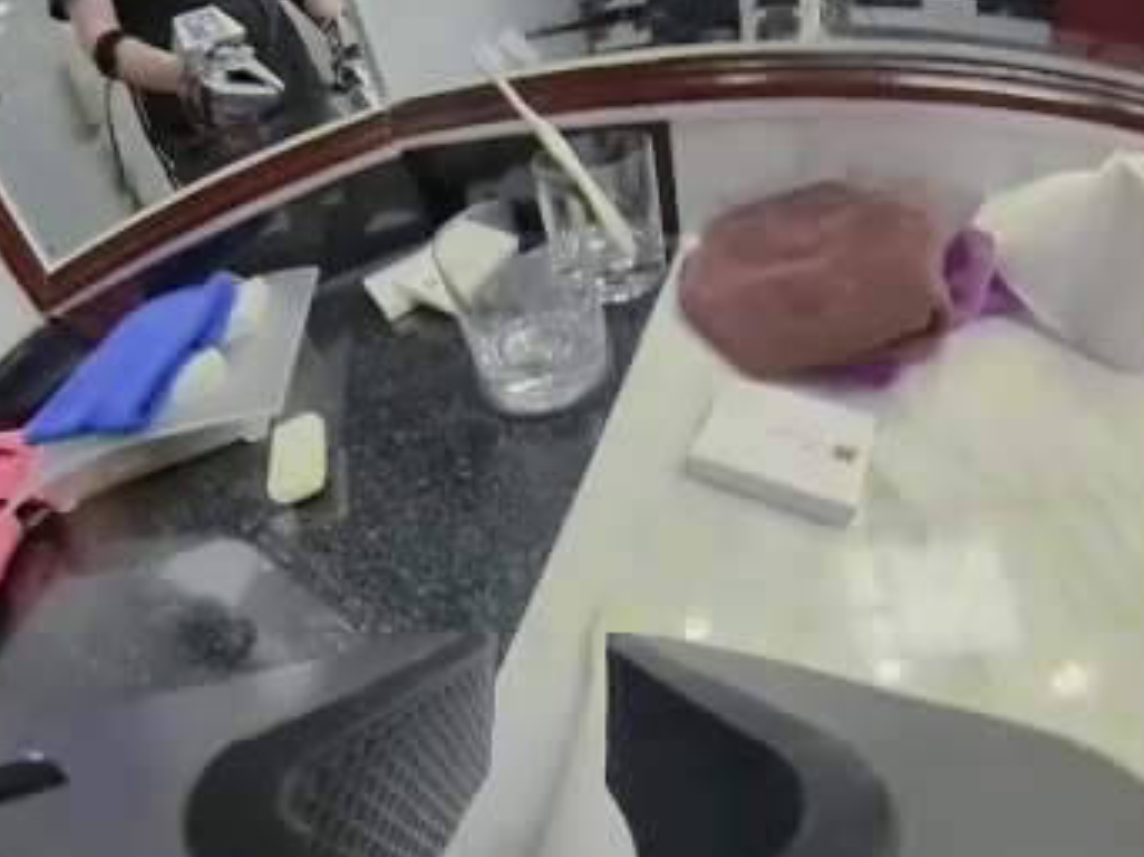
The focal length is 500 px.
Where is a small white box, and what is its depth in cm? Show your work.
Location: (794, 450)
Edges: (707, 421), (865, 474)
Size in the image = √((865 - 707)² + (474 - 421)²) = 167 px
Actual size ≈ 7.1 cm
Distance from the camera = focal length × actual size / size in the image = 500 × 7.1 / 167 = 21.3 cm
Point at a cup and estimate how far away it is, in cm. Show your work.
Location: (526, 309)
Edges: (463, 329), (591, 280)
Size in the image = √((591 - 463)² + (329 - 280)²) = 137 px
Actual size ≈ 6.8 cm
Distance from the camera = focal length × actual size / size in the image = 500 × 6.8 / 137 = 24.8 cm
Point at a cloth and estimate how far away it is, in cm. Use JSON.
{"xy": [118, 393], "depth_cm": 25.9}
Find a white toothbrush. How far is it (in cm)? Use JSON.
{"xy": [490, 58], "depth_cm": 31.3}
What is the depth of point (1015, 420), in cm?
19.6
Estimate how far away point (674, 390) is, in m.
0.264
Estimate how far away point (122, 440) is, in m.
0.253
